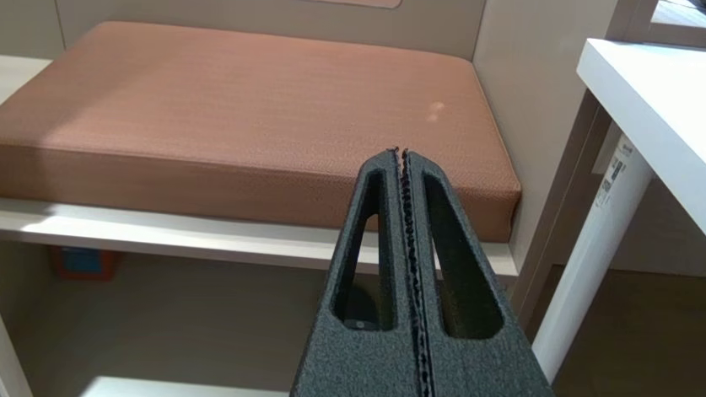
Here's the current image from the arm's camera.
(1) Can you tell me whether pixel (647,340) or pixel (180,355) is closer to the camera?
Solution: Pixel (180,355).
(2) Camera distance of pixel (277,7)? (Unit: cm) A rough figure will do.
Solution: 98 cm.
(3) how far pixel (277,7) from pixel (377,5)
(Unit: cm) A rough figure will do.
Solution: 18 cm.
(4) Depth of pixel (55,287) minus depth of pixel (148,170)? (Unit: cm) A rough figure will do.
Solution: 36 cm.
